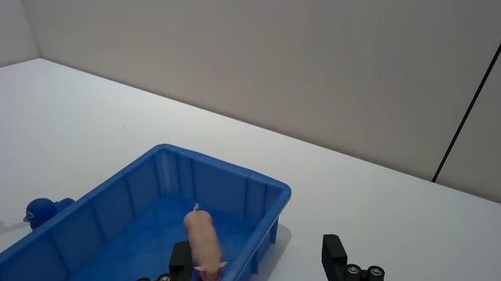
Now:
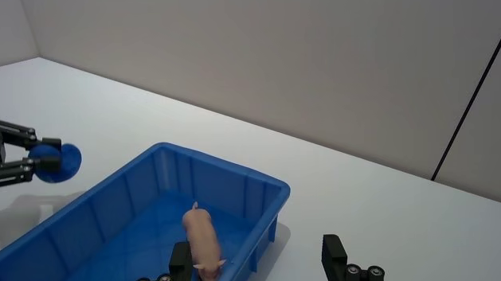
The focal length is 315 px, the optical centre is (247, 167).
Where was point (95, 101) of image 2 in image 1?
[95, 102]
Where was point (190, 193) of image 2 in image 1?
[191, 194]
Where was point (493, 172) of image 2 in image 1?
[493, 174]
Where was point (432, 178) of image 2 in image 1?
[433, 180]
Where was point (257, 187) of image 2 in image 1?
[258, 189]
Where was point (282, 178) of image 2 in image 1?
[283, 180]
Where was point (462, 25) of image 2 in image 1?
[462, 27]
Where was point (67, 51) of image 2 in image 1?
[67, 52]
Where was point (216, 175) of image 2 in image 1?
[217, 177]
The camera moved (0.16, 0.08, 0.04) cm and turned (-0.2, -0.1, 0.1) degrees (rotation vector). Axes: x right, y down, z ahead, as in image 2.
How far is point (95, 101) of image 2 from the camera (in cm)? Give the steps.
Match in image 1: (95, 102)
Lens distortion: small
Corrected for the turn = (95, 102) rotated by (0.2, 0.1, -0.1) degrees = (95, 101)
Shift in x = 95 − 95 = 0 px, too small to triangulate
Depth ≈ 62.3 cm
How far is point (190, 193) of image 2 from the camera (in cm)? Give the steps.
Match in image 1: (191, 194)
Lens distortion: small
Corrected for the turn = (191, 194) rotated by (0.2, 0.1, -0.1) degrees = (192, 193)
Shift in x = 192 − 190 = 2 px, too small to triangulate
Depth ≈ 40.1 cm
